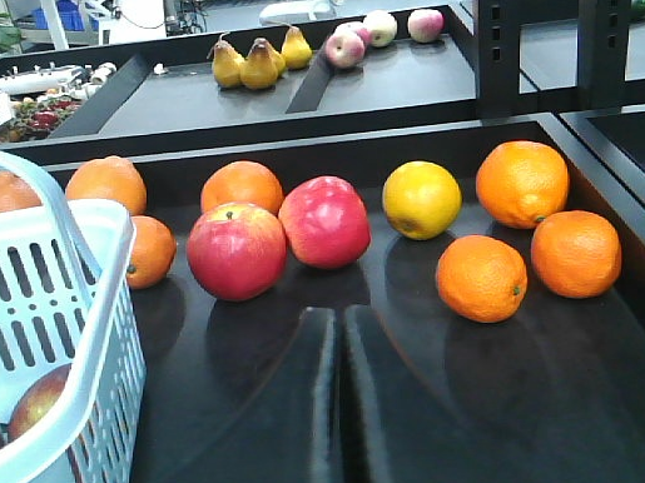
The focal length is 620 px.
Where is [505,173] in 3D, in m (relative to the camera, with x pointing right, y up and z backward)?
(0.186, 0.069, -0.627)

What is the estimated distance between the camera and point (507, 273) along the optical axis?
0.503 m

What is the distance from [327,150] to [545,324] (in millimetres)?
363

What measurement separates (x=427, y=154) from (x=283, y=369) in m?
0.709

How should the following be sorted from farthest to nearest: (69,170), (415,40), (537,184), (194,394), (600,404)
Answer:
(415,40)
(69,170)
(537,184)
(194,394)
(600,404)

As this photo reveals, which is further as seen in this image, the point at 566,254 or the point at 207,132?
the point at 207,132

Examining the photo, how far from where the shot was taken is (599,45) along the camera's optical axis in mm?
725

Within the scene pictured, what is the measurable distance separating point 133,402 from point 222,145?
1.640 ft

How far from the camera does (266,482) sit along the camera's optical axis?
6.7 centimetres

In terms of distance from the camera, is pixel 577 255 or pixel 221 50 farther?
pixel 221 50

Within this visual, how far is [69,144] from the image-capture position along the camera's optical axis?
91.3 centimetres

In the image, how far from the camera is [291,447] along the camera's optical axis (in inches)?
2.92

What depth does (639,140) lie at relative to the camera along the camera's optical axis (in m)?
0.741

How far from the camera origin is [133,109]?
4.095 feet

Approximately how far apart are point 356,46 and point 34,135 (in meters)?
0.641

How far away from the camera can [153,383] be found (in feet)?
1.752

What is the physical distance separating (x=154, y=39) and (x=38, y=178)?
1264 millimetres

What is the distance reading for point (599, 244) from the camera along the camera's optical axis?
0.510 m

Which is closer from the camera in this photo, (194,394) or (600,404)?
(600,404)

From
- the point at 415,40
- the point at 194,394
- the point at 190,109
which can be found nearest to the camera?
the point at 194,394

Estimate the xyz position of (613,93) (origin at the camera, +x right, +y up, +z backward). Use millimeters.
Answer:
(354, 181, -747)

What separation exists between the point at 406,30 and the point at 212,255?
3.435 feet

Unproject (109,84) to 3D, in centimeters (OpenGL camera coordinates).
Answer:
(-43.7, 32.5, -128.8)
